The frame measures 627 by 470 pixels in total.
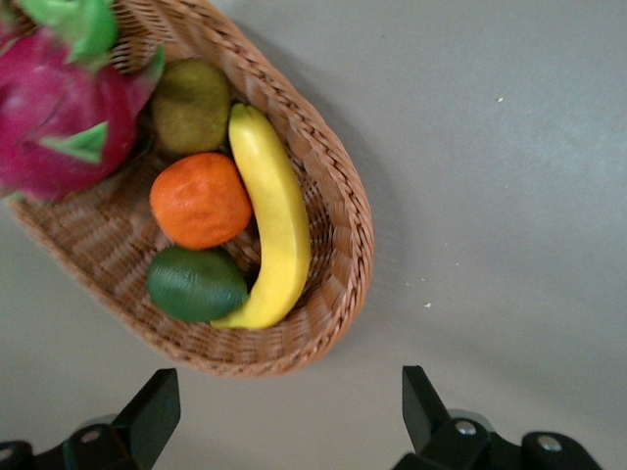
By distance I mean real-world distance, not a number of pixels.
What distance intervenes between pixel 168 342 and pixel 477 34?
13.61 inches

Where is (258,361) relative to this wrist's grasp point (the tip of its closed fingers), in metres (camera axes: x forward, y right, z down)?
(0.153, -0.037, 0.045)

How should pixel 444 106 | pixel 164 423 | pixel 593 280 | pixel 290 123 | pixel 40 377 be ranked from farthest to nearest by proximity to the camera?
pixel 40 377, pixel 593 280, pixel 444 106, pixel 290 123, pixel 164 423

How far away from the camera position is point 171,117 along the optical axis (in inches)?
10.55

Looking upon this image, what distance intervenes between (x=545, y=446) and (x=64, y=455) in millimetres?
123

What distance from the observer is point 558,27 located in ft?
0.858

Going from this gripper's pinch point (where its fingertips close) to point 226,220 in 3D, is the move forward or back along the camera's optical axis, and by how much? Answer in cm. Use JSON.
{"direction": "forward", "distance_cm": 11.2}

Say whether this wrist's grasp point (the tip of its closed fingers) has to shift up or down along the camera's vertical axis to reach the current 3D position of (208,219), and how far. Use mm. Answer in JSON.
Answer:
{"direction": "up", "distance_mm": 72}

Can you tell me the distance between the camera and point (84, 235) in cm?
33.6

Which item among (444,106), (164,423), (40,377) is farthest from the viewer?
(40,377)

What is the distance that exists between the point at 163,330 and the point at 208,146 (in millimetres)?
166

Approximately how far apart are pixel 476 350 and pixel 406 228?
13.5 cm

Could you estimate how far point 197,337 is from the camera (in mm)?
336

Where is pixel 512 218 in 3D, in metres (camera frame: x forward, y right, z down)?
(0.306, 0.160, -0.014)

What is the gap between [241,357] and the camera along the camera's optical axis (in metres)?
0.325

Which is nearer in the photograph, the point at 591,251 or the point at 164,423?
the point at 164,423

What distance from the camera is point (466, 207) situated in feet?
1.015

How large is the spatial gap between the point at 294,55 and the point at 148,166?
158mm

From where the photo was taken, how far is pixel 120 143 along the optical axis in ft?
0.859

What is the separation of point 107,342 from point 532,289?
435mm

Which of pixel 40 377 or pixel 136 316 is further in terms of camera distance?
pixel 40 377

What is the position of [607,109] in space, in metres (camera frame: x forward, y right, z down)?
(0.271, 0.211, -0.092)

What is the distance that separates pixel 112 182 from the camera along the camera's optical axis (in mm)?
336

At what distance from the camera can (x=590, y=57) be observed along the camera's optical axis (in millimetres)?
264

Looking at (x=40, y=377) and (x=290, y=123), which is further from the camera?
(x=40, y=377)

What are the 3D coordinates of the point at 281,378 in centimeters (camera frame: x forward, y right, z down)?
(39.6, -3.6, 14.9)

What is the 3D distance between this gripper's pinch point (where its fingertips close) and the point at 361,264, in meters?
0.119
